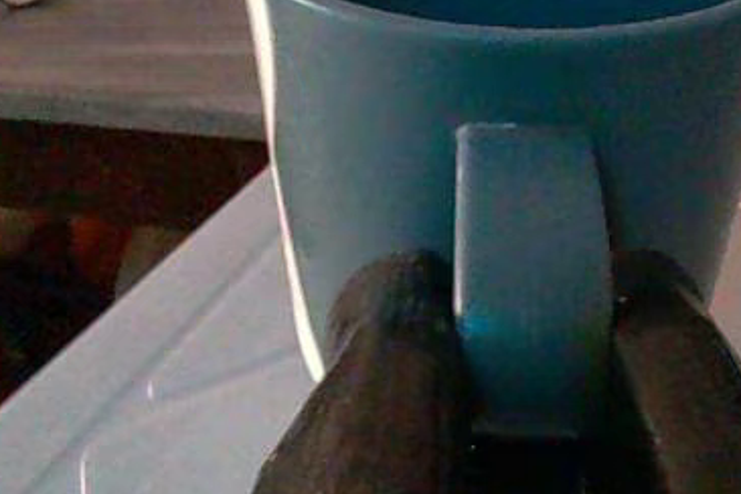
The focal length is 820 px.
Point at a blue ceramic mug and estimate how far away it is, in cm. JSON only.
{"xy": [517, 63], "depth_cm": 8.4}
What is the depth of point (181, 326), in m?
0.214
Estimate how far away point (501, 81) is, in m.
0.085
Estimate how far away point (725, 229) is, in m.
0.129
